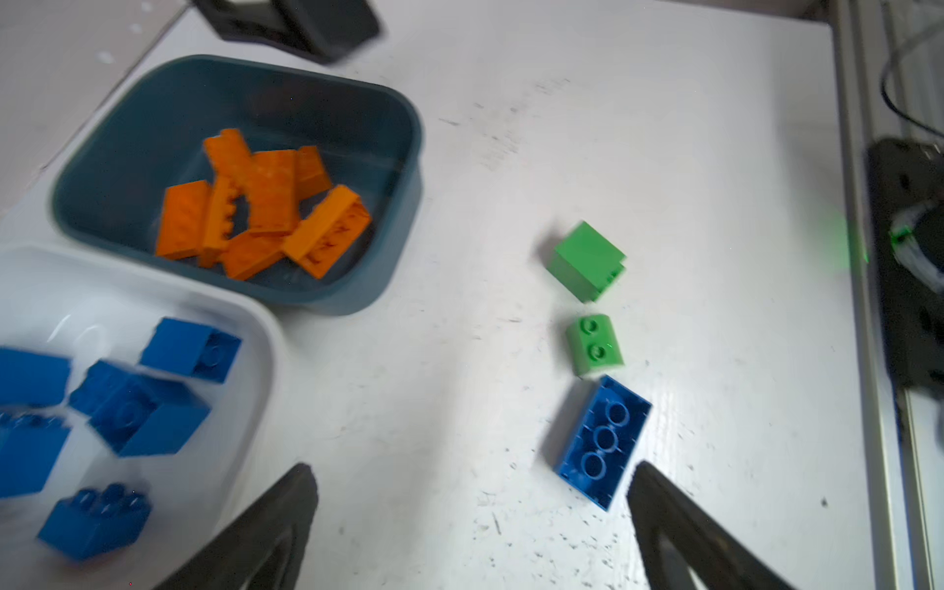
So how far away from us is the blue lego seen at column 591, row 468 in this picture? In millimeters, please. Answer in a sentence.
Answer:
From the lens, the blue lego seen at column 591, row 468 is about 193 mm away.
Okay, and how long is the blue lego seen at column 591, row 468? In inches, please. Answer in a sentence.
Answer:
The true length of the blue lego seen at column 591, row 468, not its pixel size, is 2.5 in.
